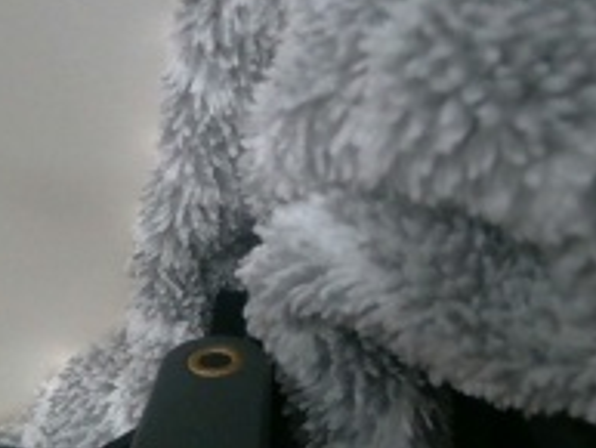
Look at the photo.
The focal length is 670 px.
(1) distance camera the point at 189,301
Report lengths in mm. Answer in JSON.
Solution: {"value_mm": 95}
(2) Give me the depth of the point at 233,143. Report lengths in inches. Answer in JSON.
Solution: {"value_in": 3.3}
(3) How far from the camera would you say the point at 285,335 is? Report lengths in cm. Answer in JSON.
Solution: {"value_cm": 7.6}
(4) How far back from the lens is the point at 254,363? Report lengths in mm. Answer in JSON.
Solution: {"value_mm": 75}
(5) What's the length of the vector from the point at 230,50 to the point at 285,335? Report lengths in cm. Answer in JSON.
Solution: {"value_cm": 3.5}
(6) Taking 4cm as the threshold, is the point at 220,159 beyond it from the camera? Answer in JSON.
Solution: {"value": true}
